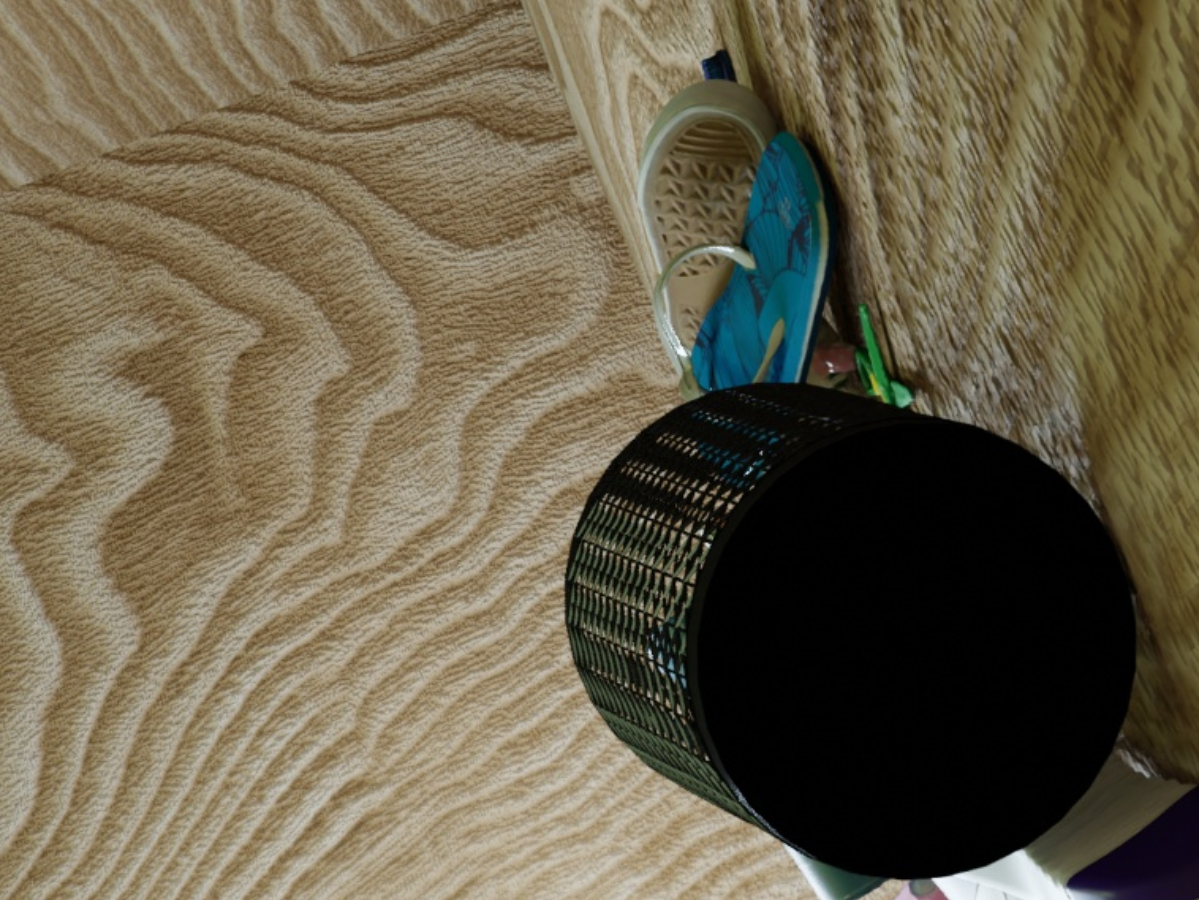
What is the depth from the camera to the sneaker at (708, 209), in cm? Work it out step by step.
Edge pixels: (759, 97), (672, 360)
Physical size across the view ≈ 17.5 cm
Size in the image = sqrt((759 - 672)^2 + (360 - 97)^2) = 277 px
Focal length ≈ 1450 px
Depth = focal length * physical size / size in the image = 1450 * 17.5 / 277 = 91.6 cm
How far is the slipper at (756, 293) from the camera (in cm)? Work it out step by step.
Edge pixels: (778, 133), (720, 392)
Physical size across the view ≈ 15.8 cm
Size in the image = sqrt((778 - 720)^2 + (392 - 133)^2) = 265 px
Depth = focal length * physical size / size in the image = 1450 * 15.8 / 265 = 86.5 cm
